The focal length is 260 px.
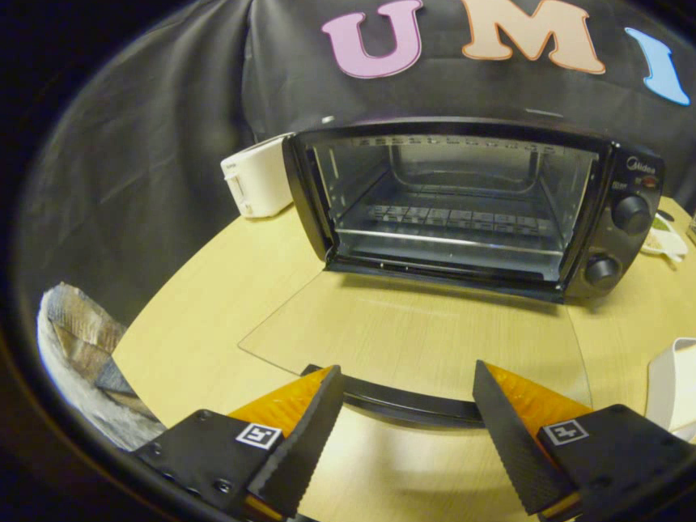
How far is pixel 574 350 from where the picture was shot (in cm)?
15.8

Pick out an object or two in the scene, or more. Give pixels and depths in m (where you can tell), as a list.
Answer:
- pale wooden worktop [229,287]: 0.375 m
- white dish [672,385]
- dark door handle [408,401]: 0.151 m
- black toaster oven [473,204]
- white appliance [257,177]: 0.485 m

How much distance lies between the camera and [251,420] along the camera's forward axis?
8.5 cm

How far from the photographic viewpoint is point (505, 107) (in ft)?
1.48

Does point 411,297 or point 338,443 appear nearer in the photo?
point 338,443

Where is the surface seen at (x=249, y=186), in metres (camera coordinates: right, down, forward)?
(-0.207, -0.169, 0.497)

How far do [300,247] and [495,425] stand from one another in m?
0.37

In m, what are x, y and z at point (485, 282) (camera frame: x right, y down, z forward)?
(0.128, 0.024, 0.225)

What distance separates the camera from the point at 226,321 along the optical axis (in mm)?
318

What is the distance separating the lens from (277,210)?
536 mm

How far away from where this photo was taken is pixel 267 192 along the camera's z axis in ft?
1.67

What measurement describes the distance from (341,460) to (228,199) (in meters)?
0.92

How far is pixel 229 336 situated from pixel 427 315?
23.8 centimetres

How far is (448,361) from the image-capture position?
198 millimetres

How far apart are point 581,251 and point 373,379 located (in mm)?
217

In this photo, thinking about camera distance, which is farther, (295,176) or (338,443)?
(295,176)

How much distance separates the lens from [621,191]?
0.10m

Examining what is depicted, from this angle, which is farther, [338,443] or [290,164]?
[290,164]
